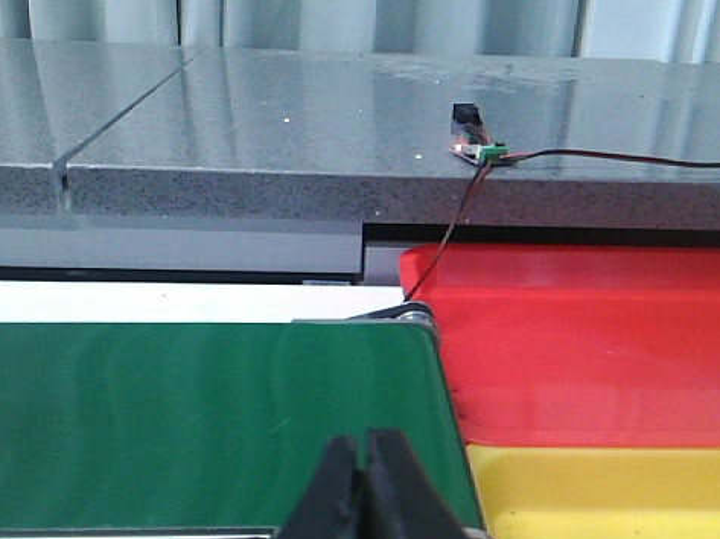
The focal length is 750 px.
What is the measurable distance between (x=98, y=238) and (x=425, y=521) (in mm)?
542

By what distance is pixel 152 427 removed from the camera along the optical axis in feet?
1.023

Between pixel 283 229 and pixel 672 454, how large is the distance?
0.329 metres

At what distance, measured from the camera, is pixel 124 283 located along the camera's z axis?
23.27 inches

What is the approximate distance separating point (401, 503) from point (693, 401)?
1.391 ft

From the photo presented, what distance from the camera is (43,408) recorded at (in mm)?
321

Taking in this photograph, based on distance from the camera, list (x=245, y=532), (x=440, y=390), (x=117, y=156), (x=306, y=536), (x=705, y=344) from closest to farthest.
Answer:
1. (x=306, y=536)
2. (x=245, y=532)
3. (x=440, y=390)
4. (x=705, y=344)
5. (x=117, y=156)

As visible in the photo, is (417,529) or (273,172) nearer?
(417,529)

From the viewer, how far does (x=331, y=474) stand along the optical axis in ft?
0.318

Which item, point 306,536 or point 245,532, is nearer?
point 306,536

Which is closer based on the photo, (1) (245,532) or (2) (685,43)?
(1) (245,532)

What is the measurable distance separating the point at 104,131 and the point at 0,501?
0.425m

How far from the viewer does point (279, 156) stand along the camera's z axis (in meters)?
0.594

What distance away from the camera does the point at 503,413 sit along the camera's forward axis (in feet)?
1.443

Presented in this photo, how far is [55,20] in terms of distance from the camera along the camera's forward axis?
1.171 metres

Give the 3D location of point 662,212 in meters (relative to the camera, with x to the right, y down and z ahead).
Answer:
(0.229, -0.043, 0.572)

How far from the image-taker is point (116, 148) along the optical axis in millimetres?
594

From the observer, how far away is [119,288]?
58.5 centimetres

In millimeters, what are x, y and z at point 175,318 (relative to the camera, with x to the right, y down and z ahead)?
(-133, 36, 542)

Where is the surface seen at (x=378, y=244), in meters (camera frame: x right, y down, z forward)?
(0.015, -0.020, 0.597)

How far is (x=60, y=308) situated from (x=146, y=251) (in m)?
0.078

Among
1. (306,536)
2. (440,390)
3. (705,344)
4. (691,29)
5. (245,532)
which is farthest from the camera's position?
(691,29)

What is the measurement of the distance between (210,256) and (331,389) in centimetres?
28.4
